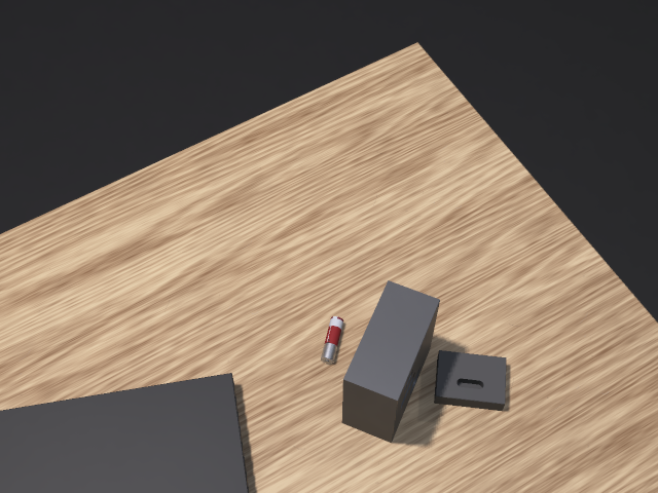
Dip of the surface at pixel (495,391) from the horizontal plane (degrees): 0
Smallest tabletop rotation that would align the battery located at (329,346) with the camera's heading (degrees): 13
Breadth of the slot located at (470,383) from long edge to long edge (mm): 10
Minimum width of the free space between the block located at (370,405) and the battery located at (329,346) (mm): 33
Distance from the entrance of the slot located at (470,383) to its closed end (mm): 11
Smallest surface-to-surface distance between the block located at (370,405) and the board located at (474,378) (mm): 10
